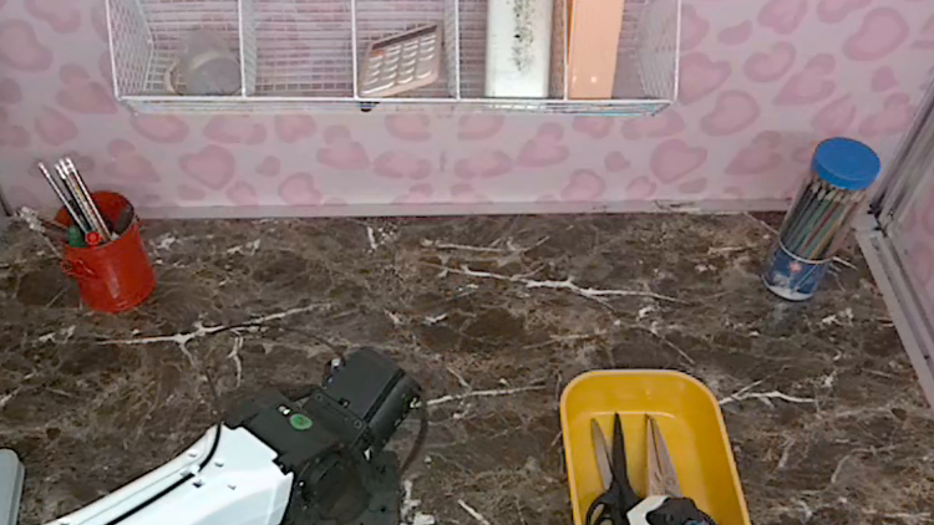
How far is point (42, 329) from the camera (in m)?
1.119
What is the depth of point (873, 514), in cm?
95.6
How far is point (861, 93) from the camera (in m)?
1.142
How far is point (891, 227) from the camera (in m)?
1.269
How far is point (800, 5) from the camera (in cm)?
105.3
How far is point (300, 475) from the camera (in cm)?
59.4
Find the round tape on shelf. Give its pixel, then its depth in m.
(201, 72), 0.952 m
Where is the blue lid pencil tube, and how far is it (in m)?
(821, 217), 1.038 m
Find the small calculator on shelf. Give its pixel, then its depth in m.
(407, 60), 0.957 m
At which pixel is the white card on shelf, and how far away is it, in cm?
(518, 25), 94.4 cm
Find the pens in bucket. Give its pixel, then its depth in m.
(87, 225), 1.102 m
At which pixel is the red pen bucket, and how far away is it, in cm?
(117, 275), 115.2 cm
